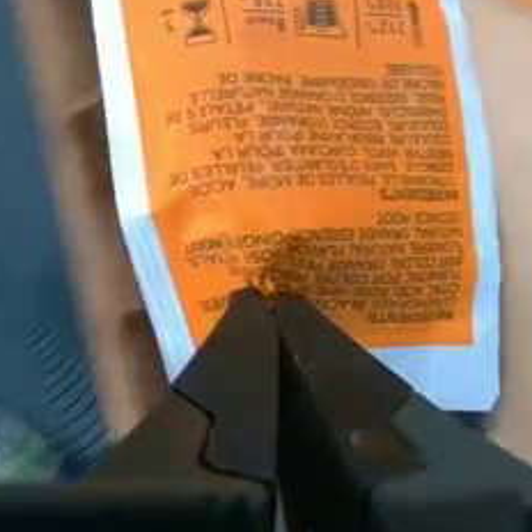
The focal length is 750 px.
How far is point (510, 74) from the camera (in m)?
0.251
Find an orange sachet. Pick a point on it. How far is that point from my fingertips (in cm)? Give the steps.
Where the fingertips would meet: pixel (280, 339), depth ≈ 10.9 cm
Orange sachet: pixel (287, 127), depth ≈ 11.1 cm
Forward = object depth − fingertip depth = 11.1 − 10.9 = 0.2 cm
Right of the fingertips ≈ 0.1 cm
Down from the fingertips ≈ -3.1 cm
Total distance = √(forward² + right² + down²) = √(0.2² + 0.1² + (-3.1)²) = 3.1 cm
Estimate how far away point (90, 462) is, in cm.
28.1
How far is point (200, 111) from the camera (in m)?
0.110
